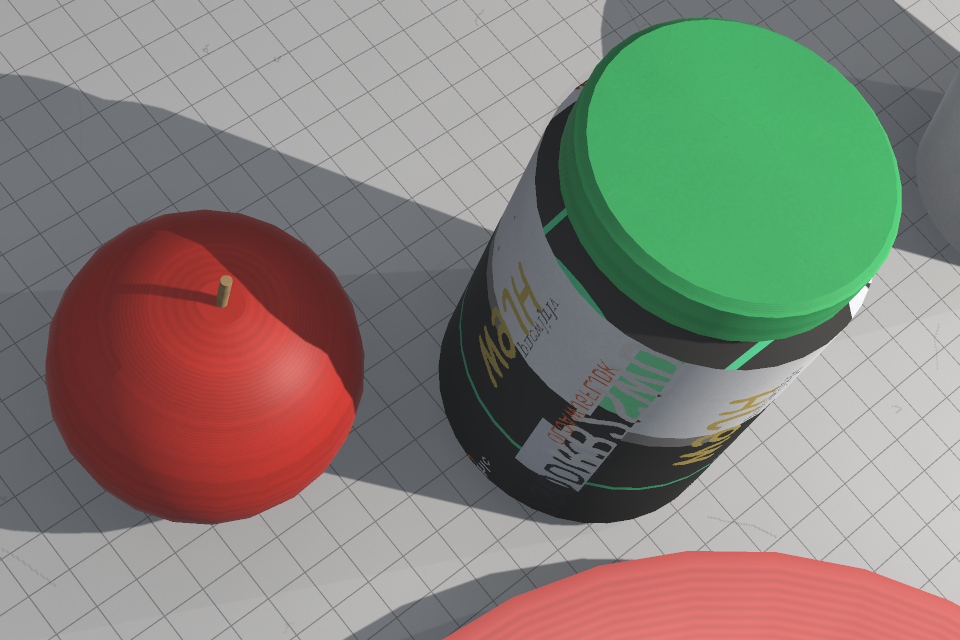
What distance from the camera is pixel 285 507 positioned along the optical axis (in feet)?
1.35

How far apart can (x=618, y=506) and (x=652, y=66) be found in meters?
0.12

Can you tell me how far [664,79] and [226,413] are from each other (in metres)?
0.11

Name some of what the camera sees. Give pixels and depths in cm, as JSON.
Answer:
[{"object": "jar", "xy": [666, 267], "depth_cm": 32.2}]

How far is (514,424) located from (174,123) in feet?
0.43

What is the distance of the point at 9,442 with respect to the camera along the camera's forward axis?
40.1 cm

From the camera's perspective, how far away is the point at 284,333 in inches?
14.16

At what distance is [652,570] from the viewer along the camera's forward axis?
15.89 inches

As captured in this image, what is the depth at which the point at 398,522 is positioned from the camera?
0.41 m

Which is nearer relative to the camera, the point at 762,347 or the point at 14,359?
the point at 762,347

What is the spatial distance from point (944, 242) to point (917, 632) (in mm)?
128

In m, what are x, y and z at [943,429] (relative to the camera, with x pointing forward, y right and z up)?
(0.464, 0.127, -0.030)

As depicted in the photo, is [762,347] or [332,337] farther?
[332,337]

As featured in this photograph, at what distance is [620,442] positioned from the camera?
0.38 meters

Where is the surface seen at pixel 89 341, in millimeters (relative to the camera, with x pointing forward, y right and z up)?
(358, -82, -5)

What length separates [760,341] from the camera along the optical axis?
1.101 ft

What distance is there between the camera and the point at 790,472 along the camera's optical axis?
1.467 ft

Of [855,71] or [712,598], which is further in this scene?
[855,71]
